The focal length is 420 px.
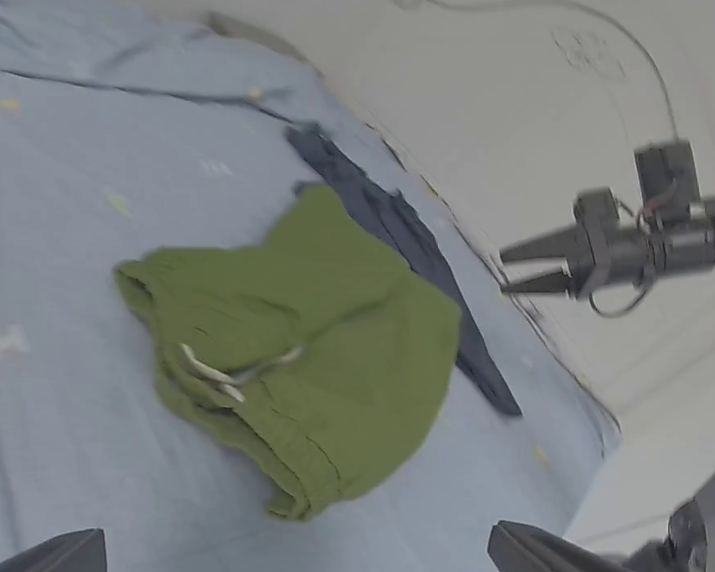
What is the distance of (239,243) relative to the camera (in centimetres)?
49.8

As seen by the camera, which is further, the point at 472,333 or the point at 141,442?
the point at 472,333

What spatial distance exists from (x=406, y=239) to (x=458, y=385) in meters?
0.336

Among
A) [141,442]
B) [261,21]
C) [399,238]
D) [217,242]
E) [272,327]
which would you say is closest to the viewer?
[141,442]

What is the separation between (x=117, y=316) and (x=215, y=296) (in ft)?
0.285

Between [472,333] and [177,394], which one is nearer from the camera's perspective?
[177,394]

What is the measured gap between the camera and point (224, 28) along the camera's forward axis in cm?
136.6

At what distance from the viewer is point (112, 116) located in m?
0.536

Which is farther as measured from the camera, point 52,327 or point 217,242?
point 217,242

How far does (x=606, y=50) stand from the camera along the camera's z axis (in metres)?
0.857

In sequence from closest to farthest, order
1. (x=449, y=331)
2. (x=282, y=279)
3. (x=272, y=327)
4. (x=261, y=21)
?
(x=272, y=327) < (x=282, y=279) < (x=449, y=331) < (x=261, y=21)

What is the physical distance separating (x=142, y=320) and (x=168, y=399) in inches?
3.28

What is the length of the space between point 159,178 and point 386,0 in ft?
3.944

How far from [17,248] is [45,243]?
27 mm

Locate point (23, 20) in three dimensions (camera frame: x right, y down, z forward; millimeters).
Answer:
(-517, -450, 493)

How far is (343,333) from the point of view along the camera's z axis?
464mm

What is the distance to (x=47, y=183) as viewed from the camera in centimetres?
37.1

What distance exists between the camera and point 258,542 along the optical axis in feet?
0.849

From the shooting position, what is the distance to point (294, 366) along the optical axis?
38.5 cm

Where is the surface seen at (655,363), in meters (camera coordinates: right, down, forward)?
(0.636, 0.149, 0.799)

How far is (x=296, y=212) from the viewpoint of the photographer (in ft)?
1.849

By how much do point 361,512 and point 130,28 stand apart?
89.1 cm

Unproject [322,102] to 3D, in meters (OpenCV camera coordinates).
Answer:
(-0.079, -0.466, 1.031)
